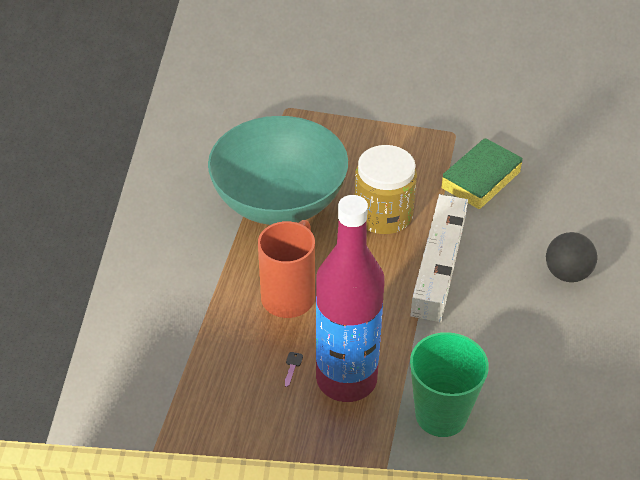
Is the sponge at column 481, row 173 nearer to the point the photo was taken from than the mug at column 288, row 278? nope
Is the surface at column 278, row 150 nearer to the point the photo was taken from than the key at column 293, row 364? nope
Is the surface at column 317, row 326 nearer to the point the photo was taken from than the jar at column 387, row 188? yep
